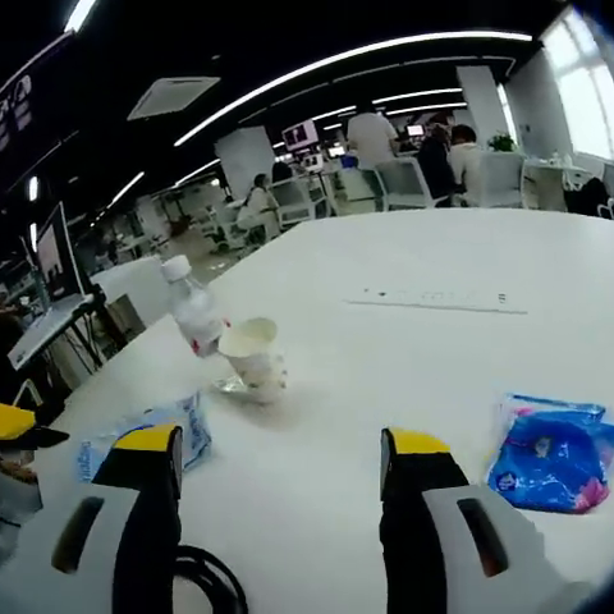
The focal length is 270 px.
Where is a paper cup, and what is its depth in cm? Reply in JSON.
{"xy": [247, 344], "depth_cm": 27.4}
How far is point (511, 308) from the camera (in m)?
0.27
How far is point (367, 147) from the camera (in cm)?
208.4
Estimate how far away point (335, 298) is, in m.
0.46
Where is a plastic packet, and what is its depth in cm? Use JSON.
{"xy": [184, 412], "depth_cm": 30.3}
